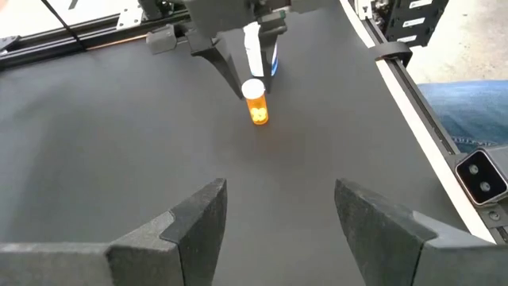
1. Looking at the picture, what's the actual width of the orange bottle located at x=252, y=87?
About 2.3 centimeters.
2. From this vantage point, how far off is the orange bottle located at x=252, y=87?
About 30.1 centimeters.
